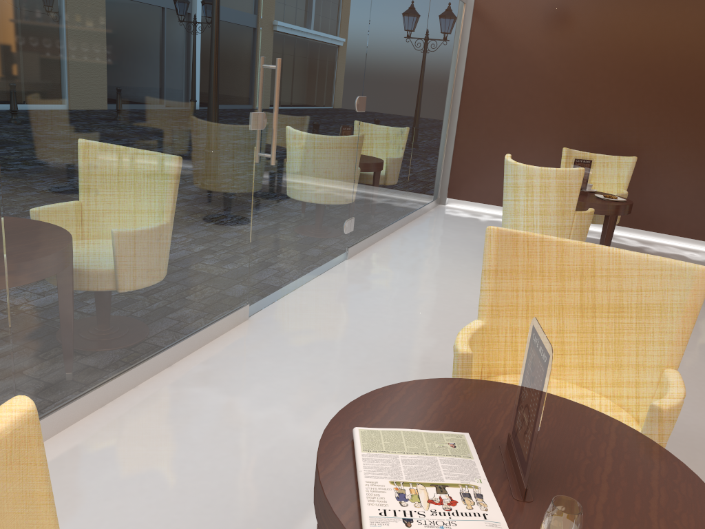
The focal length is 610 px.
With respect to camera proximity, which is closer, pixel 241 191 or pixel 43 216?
pixel 43 216

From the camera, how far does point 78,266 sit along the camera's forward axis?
7.88 ft

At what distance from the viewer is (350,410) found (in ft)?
5.01

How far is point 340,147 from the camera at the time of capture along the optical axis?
4.64m

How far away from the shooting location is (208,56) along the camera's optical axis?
9.56 feet

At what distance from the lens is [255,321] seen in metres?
3.76

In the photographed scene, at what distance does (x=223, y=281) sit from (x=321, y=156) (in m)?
1.37

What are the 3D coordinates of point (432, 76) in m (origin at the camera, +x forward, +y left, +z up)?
(6.70, -0.88, 2.06)

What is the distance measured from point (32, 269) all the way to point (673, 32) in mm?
7031

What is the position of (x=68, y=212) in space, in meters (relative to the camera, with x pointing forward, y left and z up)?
(2.30, 1.07, 0.20)

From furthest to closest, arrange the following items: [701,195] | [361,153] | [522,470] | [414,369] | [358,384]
[701,195] > [361,153] > [414,369] > [358,384] > [522,470]

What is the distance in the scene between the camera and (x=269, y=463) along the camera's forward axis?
7.88ft

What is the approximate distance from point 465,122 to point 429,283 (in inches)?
146

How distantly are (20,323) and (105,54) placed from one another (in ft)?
3.45

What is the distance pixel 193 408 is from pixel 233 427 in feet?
0.78

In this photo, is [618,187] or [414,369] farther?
[618,187]

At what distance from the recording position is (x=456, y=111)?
784 cm

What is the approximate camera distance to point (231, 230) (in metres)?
3.41

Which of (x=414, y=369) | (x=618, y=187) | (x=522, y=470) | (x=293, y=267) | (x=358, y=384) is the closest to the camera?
(x=522, y=470)

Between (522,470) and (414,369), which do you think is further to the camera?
(414,369)

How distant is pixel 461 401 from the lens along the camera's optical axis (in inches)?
63.9

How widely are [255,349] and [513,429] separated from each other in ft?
7.16

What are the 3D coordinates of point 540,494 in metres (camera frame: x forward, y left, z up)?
(1.28, -0.39, -0.48)
